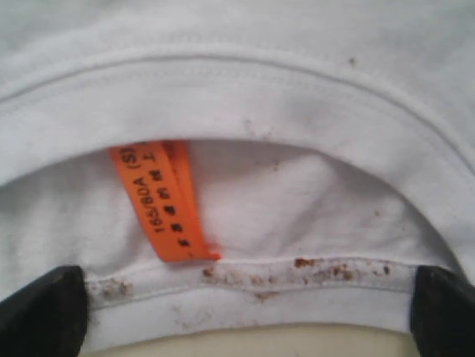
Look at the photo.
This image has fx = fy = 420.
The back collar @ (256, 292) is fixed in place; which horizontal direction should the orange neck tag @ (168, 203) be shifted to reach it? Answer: right
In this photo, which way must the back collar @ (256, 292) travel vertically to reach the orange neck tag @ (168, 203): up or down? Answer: up
